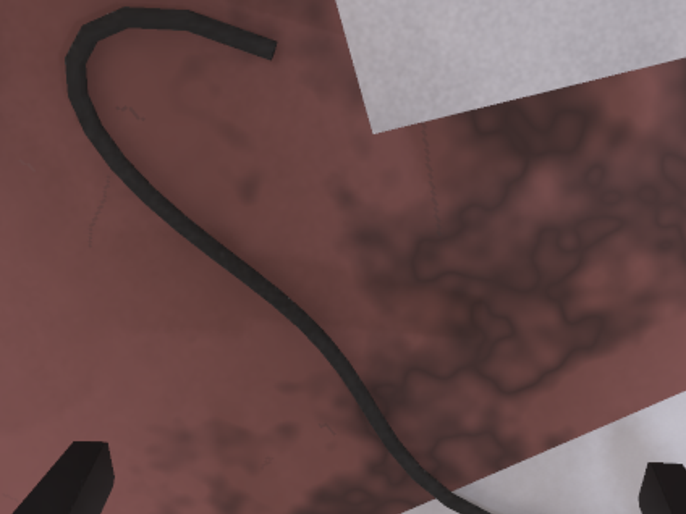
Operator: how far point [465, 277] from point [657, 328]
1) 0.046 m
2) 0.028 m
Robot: 1
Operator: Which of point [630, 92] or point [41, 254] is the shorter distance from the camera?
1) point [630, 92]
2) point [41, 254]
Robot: 1
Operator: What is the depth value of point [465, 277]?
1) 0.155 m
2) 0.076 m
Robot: 1
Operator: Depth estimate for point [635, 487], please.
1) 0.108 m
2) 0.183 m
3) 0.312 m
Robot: 2
